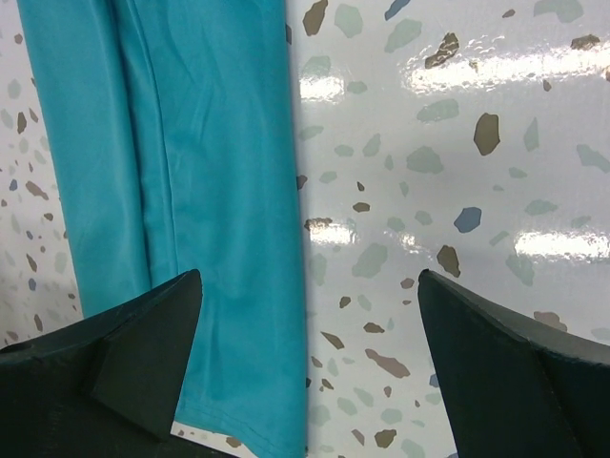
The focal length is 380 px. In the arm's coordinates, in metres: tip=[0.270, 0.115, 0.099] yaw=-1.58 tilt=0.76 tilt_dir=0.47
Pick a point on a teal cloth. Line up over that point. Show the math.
Teal cloth: pixel (164, 94)
Going straight down, the gripper lands at: (369, 235)
Gap right in the image ≈ -0.146 m
Gap up in the image ≈ 0.089 m
Image right, in the arm's axes = (cos(yaw), sin(yaw)) = (cos(-1.58), sin(-1.58)) = (-0.009, -1.000)
Image up, in the arm's axes = (-sin(yaw), cos(yaw)) = (1.000, -0.009)
Move = gap right × image right + gap up × image up = -0.146 × (-0.009, -1.000) + 0.089 × (1.000, -0.009) = (0.090, 0.145) m
Goal = tip + move = (0.270, 0.115) + (0.090, 0.145) = (0.360, 0.260) m
Distance to move = √(0.090² + 0.145²) = 0.171 m
Lined up to begin with (within 0.02 m)? 0.171 ≥ 0.02, so no
